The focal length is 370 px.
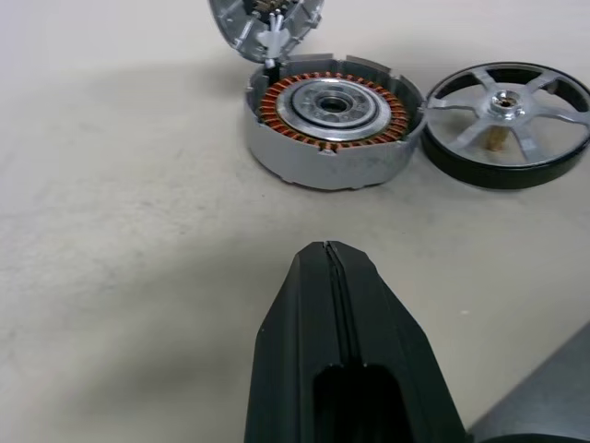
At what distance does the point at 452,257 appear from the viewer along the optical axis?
15.5 cm

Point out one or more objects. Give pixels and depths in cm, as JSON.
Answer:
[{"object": "spoked rotor", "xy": [508, 125], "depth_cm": 18.4}, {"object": "motor housing", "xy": [332, 119], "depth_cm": 17.8}]

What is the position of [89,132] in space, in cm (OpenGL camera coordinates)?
(-11.2, 4.9, -19.8)

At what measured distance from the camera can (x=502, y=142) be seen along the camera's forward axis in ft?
0.647

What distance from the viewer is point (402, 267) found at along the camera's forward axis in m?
0.151

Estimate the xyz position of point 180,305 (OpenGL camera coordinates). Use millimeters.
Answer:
(-42, -31, -134)

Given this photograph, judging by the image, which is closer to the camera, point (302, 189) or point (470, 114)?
point (302, 189)

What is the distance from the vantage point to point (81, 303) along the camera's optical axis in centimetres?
13.3

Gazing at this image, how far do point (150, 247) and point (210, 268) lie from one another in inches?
1.09

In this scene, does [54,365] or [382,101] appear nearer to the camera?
[54,365]

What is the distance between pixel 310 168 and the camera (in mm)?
168

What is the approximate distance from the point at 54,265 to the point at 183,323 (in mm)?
60

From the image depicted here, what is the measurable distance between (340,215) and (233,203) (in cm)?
5.0

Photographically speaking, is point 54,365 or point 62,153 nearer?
point 54,365

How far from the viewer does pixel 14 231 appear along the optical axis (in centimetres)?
15.3

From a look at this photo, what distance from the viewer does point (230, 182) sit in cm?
17.9

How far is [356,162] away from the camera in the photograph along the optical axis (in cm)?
16.4
